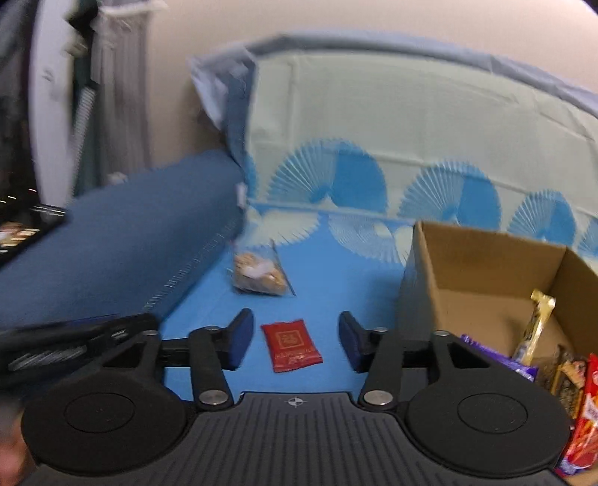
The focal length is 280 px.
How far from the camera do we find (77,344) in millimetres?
110

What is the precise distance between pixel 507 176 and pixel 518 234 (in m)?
0.15

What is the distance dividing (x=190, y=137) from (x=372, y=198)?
2.059 ft

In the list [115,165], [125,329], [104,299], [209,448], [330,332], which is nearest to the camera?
[209,448]

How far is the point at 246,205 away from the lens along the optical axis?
0.62 metres

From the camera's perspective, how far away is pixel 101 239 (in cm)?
25.5

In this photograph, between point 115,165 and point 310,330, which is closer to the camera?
point 310,330

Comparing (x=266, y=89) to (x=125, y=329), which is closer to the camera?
(x=125, y=329)

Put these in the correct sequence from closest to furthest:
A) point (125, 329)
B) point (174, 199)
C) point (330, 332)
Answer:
point (125, 329) → point (330, 332) → point (174, 199)

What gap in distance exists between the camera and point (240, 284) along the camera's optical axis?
39.2 centimetres

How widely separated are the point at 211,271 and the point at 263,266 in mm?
143

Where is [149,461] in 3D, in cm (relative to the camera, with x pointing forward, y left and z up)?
(3.4, 2.6, -3.8)

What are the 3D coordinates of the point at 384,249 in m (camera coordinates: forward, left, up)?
(0.537, -0.174, 0.003)

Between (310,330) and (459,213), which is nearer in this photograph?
(310,330)

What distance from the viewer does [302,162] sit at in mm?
599

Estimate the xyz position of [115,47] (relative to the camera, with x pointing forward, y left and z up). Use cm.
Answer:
(50.4, 51.5, 57.7)

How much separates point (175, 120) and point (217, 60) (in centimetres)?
30.1

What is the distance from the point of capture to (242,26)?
2.085ft

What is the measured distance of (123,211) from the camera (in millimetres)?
305

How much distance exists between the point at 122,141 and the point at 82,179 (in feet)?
0.66

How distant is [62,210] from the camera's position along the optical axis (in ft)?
0.78

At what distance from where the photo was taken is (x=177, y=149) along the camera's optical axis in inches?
33.81

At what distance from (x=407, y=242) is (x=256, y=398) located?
556 mm
